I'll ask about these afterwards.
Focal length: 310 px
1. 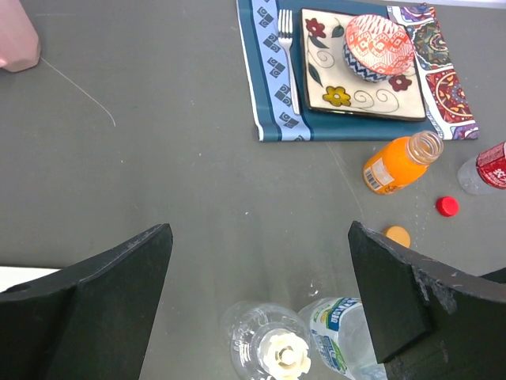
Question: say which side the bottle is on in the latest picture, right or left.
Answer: right

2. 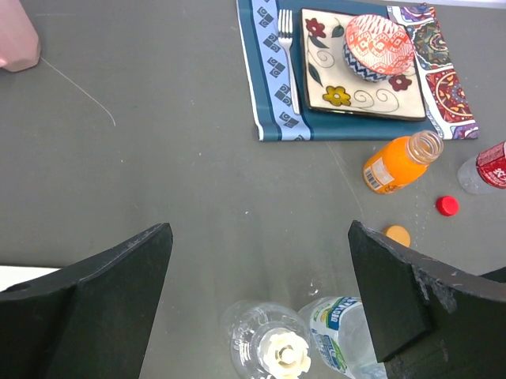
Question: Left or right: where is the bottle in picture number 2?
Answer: right

